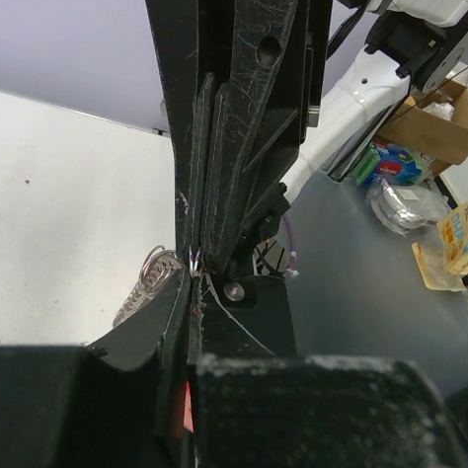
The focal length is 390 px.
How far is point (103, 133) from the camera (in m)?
0.67
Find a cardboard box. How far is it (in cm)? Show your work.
Position in the image: (448, 141)
Edge pixels: (417, 98), (449, 164)
Apparent size = √((449 - 417)² + (164 - 98)²) = 73 px
Real size ≈ 16.9 cm
Depth = focal length × real size / apparent size = 390 × 16.9 / 73 = 90.3 cm
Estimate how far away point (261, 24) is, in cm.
12.8
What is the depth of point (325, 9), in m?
0.14
